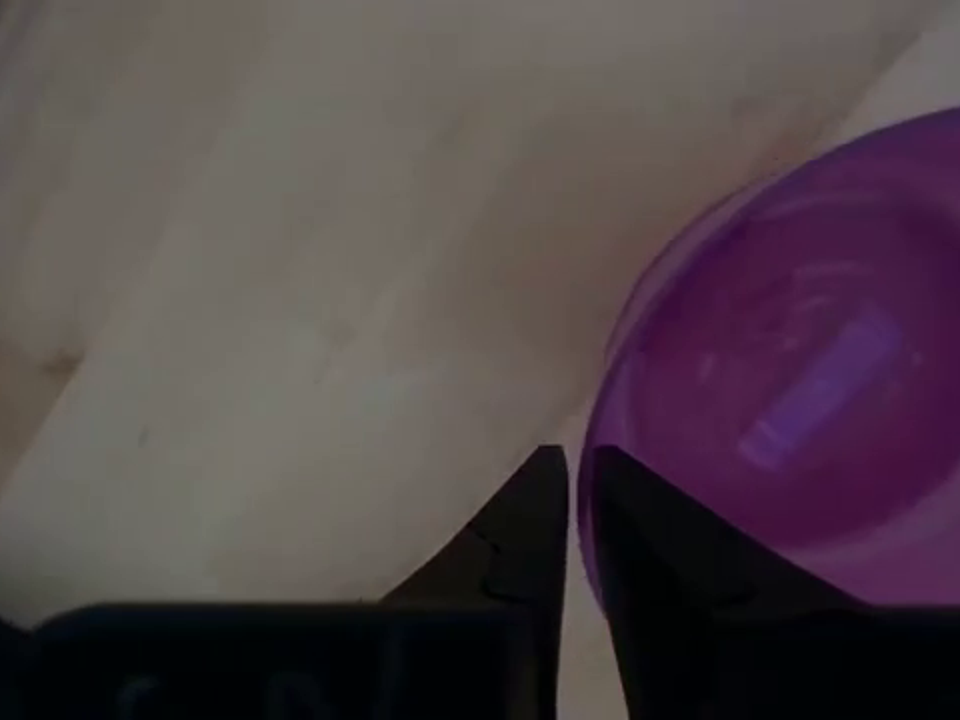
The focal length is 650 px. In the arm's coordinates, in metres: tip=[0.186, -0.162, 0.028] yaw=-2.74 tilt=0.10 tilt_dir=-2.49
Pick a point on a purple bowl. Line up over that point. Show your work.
Purple bowl: pixel (879, 383)
Spot straight below the gripper: (553, 389)
Gap right in the picture ≈ 0.074 m
Gap up in the picture ≈ 0.002 m
Picture right, in the arm's axes = (cos(yaw), sin(yaw)) = (cos(-2.74), sin(-2.74)) = (-0.920, -0.391)
Picture up, in the arm's axes = (-sin(yaw), cos(yaw)) = (0.391, -0.920)
Move = gap right × picture right + gap up × picture up = 0.074 × (-0.920, -0.391) + 0.002 × (0.391, -0.920) = (-0.067, -0.031) m
New position = tip + move = (0.186, -0.162) + (-0.067, -0.031) = (0.119, -0.193) m
Length of the move = √((-0.067)² + (-0.031)²) = 0.074 m
Lined up before moving (within 0.02 m)? 0.074 ≥ 0.02, so no
